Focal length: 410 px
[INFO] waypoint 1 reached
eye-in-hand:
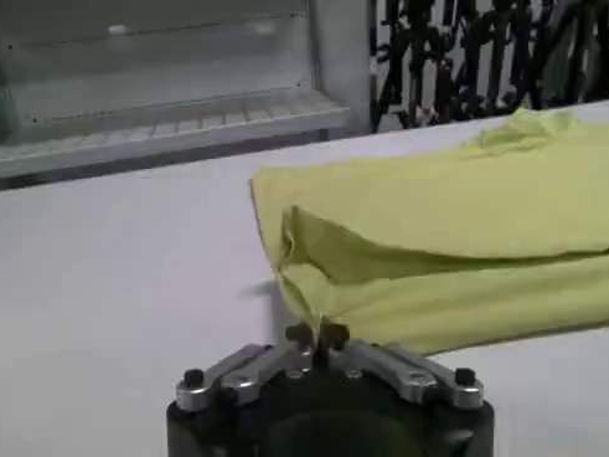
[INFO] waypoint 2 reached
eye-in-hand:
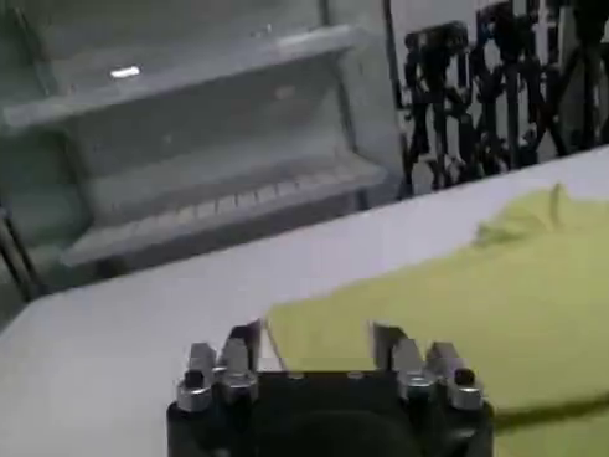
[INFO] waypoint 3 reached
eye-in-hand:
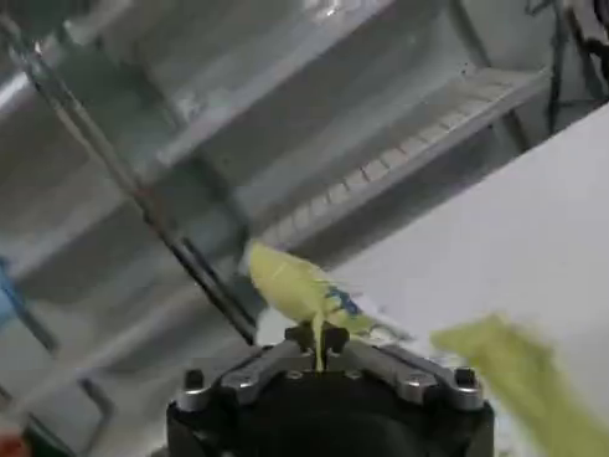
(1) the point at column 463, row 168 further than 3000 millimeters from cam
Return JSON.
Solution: {"answer": false}
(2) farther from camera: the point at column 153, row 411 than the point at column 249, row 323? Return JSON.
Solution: {"answer": true}
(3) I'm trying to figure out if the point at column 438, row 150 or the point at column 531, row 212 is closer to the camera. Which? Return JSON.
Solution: {"answer": "point at column 531, row 212"}
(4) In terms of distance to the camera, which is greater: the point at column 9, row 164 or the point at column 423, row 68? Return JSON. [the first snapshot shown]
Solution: {"answer": "point at column 423, row 68"}
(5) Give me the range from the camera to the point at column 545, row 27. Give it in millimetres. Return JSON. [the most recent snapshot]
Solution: {"answer_mm": 1246}
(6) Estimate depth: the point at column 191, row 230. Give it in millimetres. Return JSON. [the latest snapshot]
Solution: {"answer_mm": 1359}
